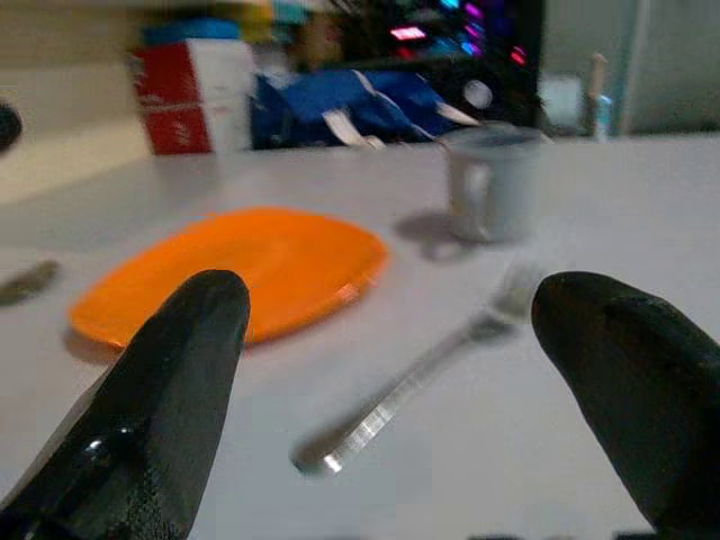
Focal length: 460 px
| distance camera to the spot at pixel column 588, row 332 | 8.1cm |
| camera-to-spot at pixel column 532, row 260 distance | 33.2cm |
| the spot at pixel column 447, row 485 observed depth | 17.3cm |
